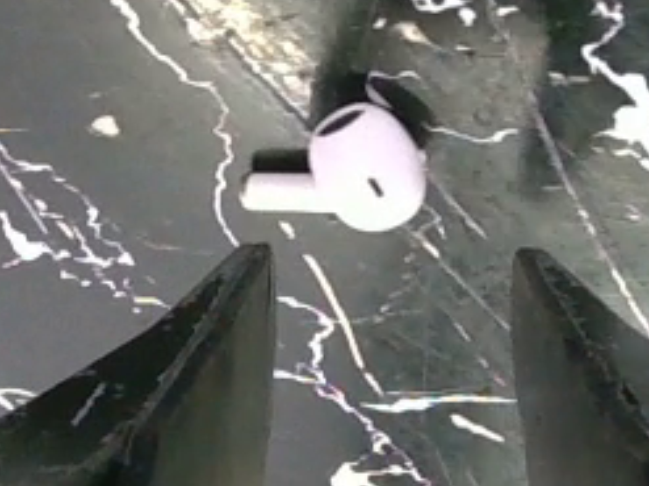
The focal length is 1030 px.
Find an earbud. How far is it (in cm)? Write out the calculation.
Location: (363, 179)
Edge pixels: (328, 213), (348, 105)
Apparent span = √((348 - 328)² + (213 - 105)²) = 110 px
Real span ≈ 1.6 cm
Depth = focal length · real span / apparent span = 1030 · 1.6 / 110 = 15.0 cm
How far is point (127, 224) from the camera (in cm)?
17.8
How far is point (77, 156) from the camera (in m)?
0.170
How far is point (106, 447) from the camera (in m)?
0.080
